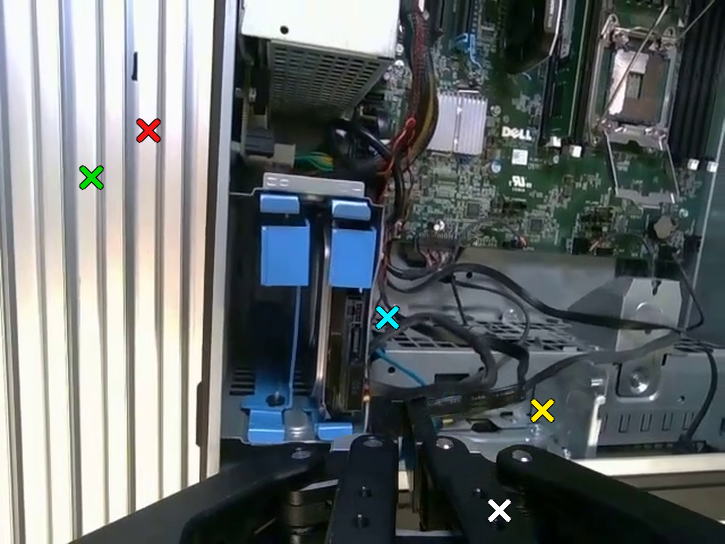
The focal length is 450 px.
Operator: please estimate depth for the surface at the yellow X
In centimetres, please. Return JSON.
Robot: {"answer_cm": 29.1}
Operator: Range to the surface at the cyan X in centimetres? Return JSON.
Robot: {"answer_cm": 35.2}
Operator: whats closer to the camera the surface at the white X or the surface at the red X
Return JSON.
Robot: {"answer": "surface at the white X"}
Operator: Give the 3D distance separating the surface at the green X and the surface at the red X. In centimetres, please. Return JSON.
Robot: {"answer_cm": 5.2}
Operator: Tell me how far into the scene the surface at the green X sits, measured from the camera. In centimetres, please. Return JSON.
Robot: {"answer_cm": 31.1}
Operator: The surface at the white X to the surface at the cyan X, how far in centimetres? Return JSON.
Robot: {"answer_cm": 26.5}
